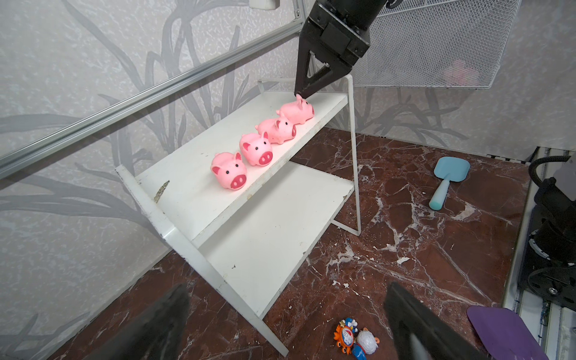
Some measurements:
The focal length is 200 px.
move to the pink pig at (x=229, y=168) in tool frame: Left: 5 cm, then up: 1 cm, then forward: 12 cm.
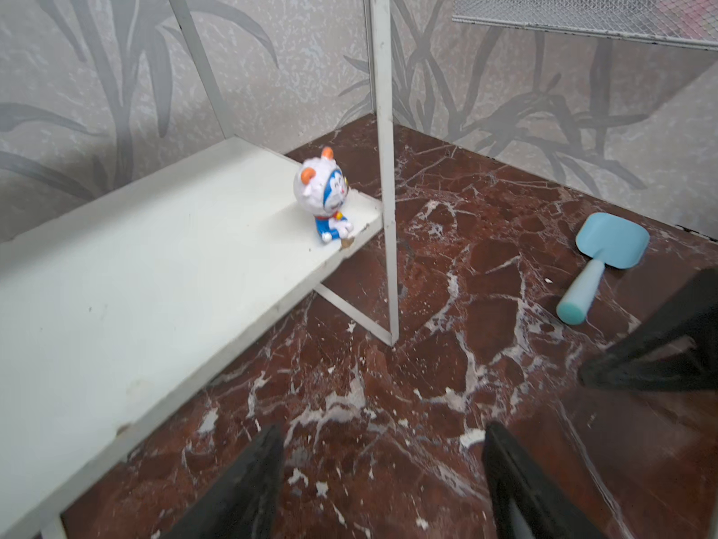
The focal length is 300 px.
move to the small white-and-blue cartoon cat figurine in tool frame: Left: 3 cm, then up: 5 cm, then forward: 10 cm.
